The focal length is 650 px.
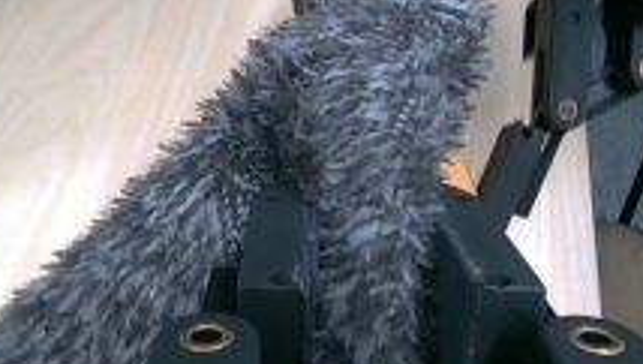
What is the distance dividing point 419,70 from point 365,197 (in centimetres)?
2.0

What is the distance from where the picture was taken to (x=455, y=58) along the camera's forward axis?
9.5cm

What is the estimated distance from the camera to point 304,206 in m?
0.093

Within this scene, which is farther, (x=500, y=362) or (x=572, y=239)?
(x=572, y=239)

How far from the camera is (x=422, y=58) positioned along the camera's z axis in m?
0.093

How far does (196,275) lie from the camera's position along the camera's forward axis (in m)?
0.092

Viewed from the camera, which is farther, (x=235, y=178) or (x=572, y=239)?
(x=572, y=239)

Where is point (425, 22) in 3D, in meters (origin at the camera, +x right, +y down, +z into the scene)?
(0.015, -0.023, 0.095)

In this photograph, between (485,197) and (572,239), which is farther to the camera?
(572,239)

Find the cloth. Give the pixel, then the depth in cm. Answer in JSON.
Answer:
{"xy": [344, 130], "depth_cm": 9.0}

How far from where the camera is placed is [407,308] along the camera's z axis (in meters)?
0.085

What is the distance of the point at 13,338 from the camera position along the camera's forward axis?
8.5 centimetres

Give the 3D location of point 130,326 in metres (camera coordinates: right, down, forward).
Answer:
(-0.026, 0.020, 0.088)

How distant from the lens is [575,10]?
16.5 centimetres

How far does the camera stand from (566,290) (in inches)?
10.33

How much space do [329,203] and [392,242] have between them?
0.011 meters

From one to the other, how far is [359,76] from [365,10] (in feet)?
0.040

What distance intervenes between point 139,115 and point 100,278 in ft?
0.711
